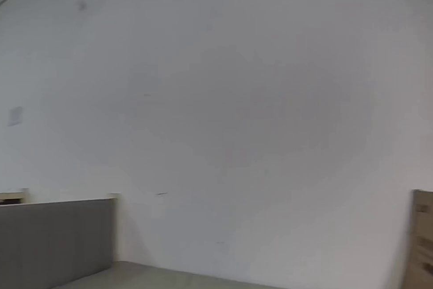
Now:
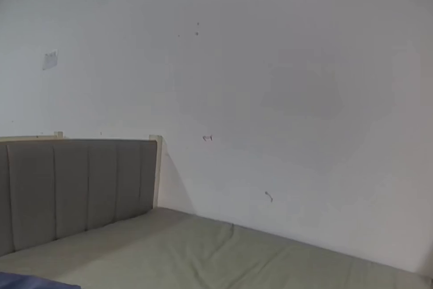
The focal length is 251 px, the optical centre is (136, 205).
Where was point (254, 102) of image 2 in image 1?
[203, 158]
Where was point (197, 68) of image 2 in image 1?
[151, 127]
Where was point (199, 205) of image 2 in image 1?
[158, 256]
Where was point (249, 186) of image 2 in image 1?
[203, 236]
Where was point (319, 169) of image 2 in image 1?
[268, 214]
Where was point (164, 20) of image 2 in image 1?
[120, 81]
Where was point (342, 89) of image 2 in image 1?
[285, 137]
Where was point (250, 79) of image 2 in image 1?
[199, 136]
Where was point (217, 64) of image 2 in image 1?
[168, 123]
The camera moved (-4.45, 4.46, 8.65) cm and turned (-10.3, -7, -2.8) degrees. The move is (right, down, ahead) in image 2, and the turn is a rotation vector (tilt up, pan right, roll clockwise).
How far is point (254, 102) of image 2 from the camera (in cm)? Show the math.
In image 1: (203, 158)
Lens distortion: too large to triangulate
Depth ≈ 97.8 cm
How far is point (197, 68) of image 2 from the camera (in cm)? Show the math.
In image 1: (151, 127)
Lens distortion: too large to triangulate
Depth ≈ 109.8 cm
